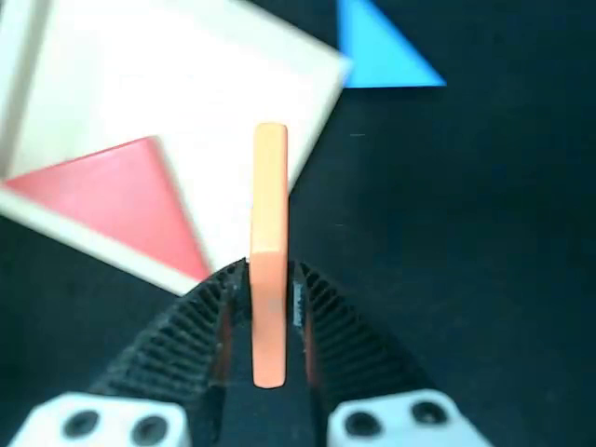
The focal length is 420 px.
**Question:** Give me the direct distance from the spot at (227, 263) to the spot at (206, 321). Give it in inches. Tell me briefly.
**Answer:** 3.6in

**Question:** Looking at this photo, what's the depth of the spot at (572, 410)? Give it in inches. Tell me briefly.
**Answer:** It's 8.4in away.

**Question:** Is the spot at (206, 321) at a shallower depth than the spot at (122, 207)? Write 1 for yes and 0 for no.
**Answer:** 1

